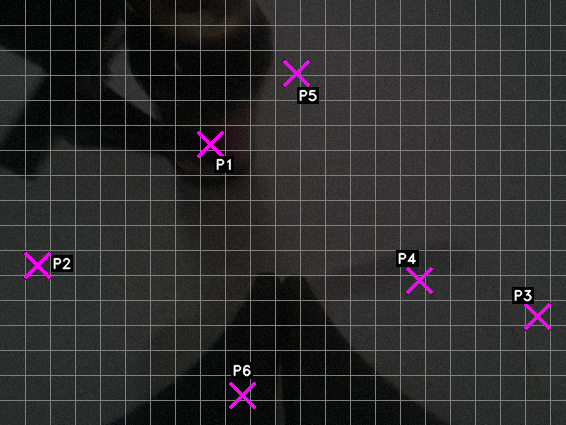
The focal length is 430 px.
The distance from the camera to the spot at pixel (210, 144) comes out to 24.4 cm.
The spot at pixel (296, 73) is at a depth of 37.4 cm.
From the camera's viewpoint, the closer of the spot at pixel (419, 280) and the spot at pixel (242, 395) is the spot at pixel (242, 395).
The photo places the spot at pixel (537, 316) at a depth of 33.3 cm.
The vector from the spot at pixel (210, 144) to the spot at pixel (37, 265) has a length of 16.0 cm.
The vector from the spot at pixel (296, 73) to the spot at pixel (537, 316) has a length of 26.9 cm.
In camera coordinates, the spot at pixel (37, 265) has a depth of 30.3 cm.
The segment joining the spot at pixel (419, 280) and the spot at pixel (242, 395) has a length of 28.7 cm.
